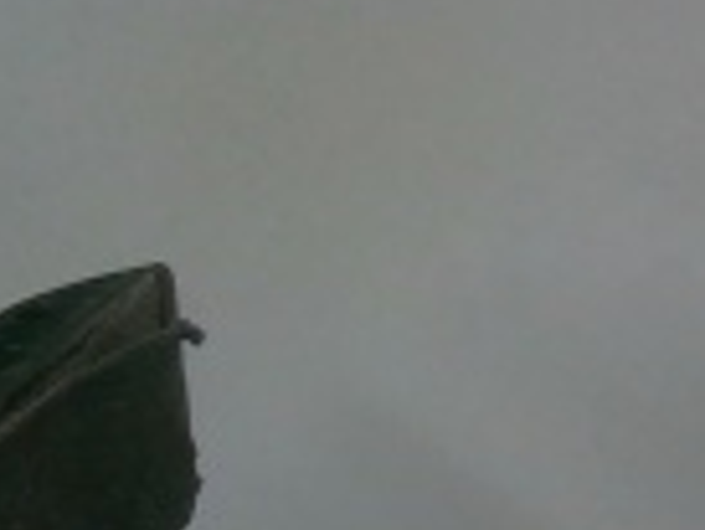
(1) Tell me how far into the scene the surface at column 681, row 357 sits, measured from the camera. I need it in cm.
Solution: 16.6
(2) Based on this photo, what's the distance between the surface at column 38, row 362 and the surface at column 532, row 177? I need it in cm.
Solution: 13.6
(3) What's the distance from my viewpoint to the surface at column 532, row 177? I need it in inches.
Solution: 7.9
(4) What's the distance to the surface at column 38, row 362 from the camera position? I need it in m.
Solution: 0.078
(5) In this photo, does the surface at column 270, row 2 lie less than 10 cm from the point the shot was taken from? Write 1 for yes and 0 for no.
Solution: 0
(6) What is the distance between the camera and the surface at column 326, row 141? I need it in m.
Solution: 0.224
